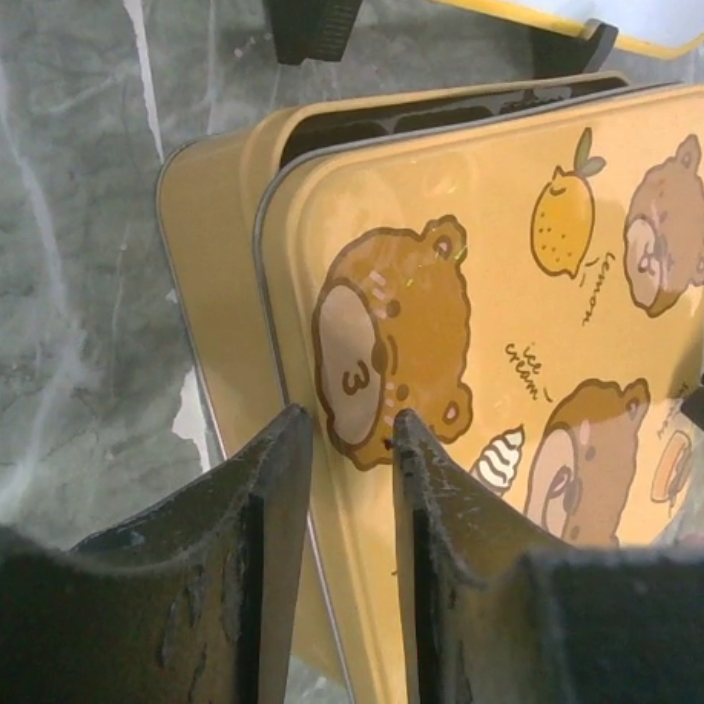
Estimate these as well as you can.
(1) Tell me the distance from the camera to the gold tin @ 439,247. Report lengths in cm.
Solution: 16.5 centimetres
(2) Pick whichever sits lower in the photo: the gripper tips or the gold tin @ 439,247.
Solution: The gripper tips
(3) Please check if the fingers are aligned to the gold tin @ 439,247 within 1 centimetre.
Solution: No
